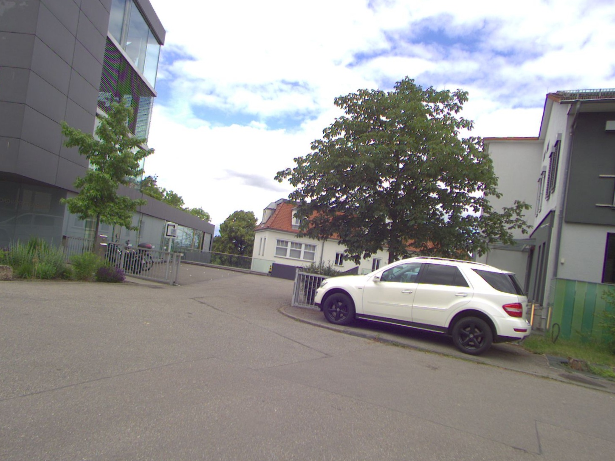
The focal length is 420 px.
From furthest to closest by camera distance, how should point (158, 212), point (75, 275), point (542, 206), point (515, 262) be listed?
point (158, 212) > point (515, 262) > point (542, 206) > point (75, 275)

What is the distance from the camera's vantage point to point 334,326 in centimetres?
932

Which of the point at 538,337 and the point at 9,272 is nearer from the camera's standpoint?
the point at 9,272

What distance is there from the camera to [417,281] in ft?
29.8

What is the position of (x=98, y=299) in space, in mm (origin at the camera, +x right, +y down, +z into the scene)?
(-4411, 1407, 8567)

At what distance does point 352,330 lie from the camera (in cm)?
909

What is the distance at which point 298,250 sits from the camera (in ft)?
132

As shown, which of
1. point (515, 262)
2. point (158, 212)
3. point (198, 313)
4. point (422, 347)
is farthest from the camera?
point (158, 212)

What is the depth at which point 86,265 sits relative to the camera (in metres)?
11.4

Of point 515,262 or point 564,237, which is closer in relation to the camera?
point 564,237

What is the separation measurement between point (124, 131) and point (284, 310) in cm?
734

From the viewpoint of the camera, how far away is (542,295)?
1492cm

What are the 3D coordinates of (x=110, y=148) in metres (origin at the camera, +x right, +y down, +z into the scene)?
(-5.89, -2.35, 12.33)

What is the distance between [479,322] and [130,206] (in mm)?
10161

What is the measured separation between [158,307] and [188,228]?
1139 inches

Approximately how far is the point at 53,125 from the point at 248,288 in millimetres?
9334

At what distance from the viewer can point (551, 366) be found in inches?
328

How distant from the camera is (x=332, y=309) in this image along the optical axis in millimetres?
9998

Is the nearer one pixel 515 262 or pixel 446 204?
pixel 446 204

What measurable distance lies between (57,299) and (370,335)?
20.5ft

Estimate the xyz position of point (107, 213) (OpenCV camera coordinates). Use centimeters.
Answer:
(-592, -49, 1215)

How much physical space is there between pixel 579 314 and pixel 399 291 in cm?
640

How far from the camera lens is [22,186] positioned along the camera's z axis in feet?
53.0
